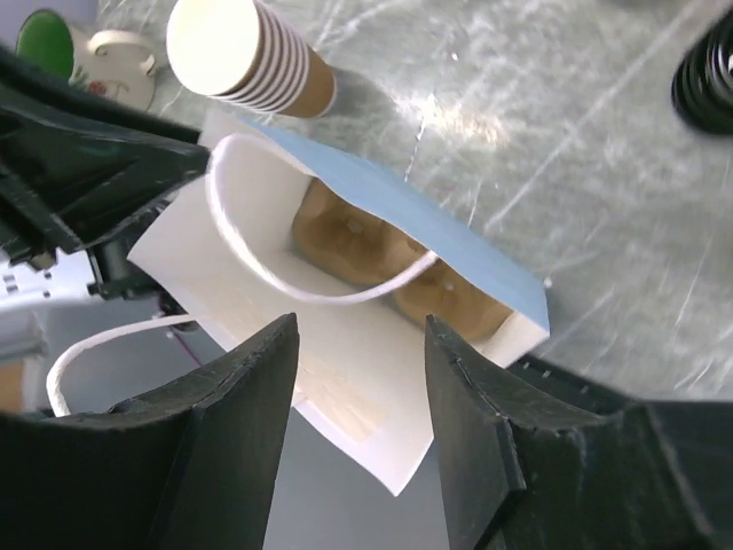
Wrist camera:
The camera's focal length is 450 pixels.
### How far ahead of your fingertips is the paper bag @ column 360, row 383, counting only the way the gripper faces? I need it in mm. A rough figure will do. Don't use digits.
Forty-nine millimetres.

